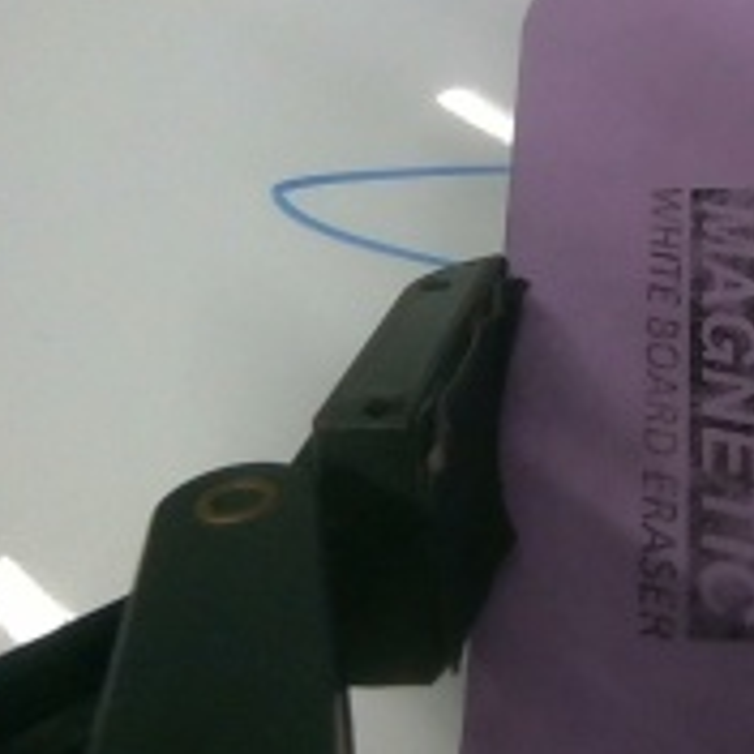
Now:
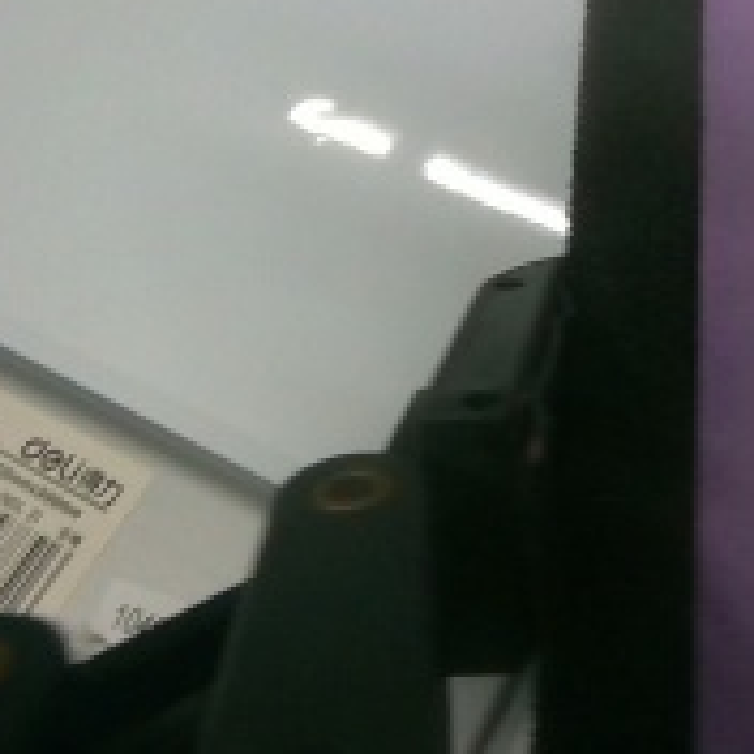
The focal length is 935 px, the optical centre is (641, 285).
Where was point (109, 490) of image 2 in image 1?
out of view
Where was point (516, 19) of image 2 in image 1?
out of view
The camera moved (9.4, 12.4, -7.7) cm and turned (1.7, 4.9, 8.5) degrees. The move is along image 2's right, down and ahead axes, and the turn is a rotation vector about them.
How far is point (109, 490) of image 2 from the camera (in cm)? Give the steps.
Same point in image 1: out of view, so can't triangulate
Depth ~ 13.2 cm
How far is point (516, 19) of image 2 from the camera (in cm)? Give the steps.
Same point in image 1: out of view, so can't triangulate
Depth ~ 17.3 cm
